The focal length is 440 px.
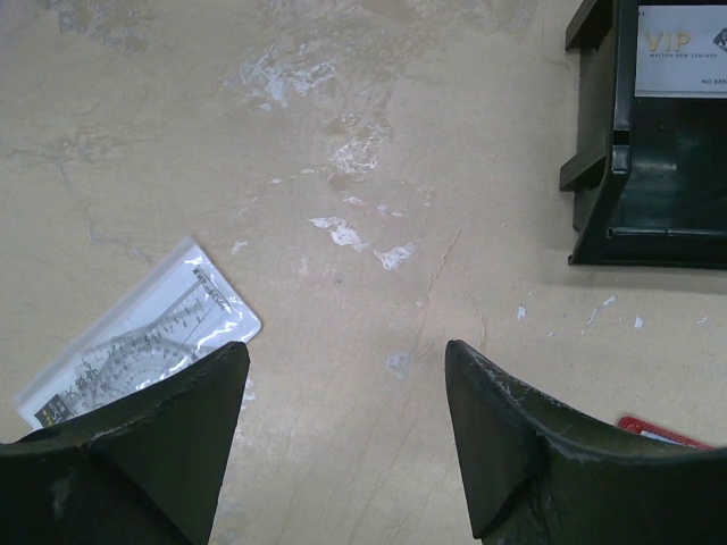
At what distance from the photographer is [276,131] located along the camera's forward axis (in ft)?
0.992

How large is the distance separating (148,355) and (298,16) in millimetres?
257

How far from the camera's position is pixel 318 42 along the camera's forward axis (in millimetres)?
301

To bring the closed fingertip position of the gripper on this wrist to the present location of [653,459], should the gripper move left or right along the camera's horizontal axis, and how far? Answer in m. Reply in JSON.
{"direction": "right", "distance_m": 0.037}

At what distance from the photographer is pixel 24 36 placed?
32.8 centimetres

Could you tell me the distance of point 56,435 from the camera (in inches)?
2.82

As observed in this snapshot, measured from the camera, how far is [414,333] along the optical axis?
28.6 centimetres

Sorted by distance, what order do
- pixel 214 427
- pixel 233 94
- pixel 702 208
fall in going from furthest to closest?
pixel 233 94, pixel 702 208, pixel 214 427

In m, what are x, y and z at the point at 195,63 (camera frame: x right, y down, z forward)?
(-0.123, -0.152, 0.311)

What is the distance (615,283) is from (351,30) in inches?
9.46

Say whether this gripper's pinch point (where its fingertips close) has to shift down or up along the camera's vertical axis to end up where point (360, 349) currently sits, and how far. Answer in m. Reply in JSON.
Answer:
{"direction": "down", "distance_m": 0.023}

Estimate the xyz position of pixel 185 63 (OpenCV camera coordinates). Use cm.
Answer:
(-13.1, -15.2, 31.2)

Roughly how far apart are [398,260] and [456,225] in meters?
0.044

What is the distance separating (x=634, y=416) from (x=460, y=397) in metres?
0.206

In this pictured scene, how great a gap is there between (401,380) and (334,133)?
0.559 feet

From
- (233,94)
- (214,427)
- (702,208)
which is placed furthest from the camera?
(233,94)

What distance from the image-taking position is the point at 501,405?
3.55 inches

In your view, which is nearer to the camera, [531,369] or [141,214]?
[531,369]

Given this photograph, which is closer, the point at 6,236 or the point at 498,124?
the point at 498,124

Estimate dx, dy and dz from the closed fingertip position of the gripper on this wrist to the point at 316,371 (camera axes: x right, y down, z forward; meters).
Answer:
(-0.027, 0.038, 0.145)

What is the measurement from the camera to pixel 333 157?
0.974ft

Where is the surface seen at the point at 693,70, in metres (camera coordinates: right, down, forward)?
(0.199, -0.126, 0.268)

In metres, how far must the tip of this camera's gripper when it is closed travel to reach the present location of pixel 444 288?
0.149

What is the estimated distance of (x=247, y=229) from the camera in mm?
302

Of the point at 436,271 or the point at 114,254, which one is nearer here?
the point at 436,271

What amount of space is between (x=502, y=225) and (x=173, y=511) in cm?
24.4

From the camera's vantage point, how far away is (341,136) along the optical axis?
29.7 centimetres
